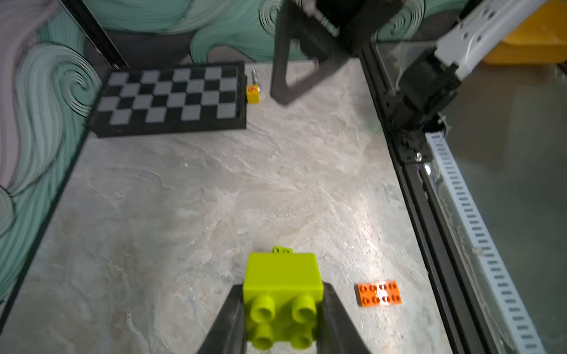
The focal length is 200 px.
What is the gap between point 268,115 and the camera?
0.495 meters

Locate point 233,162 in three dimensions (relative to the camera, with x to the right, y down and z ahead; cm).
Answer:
(-10.2, -3.7, 44.0)

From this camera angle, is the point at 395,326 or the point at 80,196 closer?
the point at 395,326

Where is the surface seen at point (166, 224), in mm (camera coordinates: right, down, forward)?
(-220, 81, 385)

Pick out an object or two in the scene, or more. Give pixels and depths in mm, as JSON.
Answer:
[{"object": "small yellow cube", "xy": [252, 93], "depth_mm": 489}]

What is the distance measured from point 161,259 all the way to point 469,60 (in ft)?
1.941

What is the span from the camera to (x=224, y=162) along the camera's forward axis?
1.442ft

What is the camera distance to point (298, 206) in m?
0.396

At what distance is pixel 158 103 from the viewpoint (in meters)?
0.464

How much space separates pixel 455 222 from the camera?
37.1 centimetres

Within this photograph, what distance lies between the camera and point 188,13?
0.523 metres

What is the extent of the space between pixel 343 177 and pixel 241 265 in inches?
10.22

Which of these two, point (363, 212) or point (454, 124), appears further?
point (454, 124)

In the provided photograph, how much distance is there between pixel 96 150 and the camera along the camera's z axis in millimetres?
459

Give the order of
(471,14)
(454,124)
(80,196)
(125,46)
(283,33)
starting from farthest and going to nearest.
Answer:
(125,46)
(454,124)
(80,196)
(471,14)
(283,33)

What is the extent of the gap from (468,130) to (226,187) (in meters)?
0.565

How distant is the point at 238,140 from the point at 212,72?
0.188 metres

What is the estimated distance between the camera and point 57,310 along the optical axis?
329mm
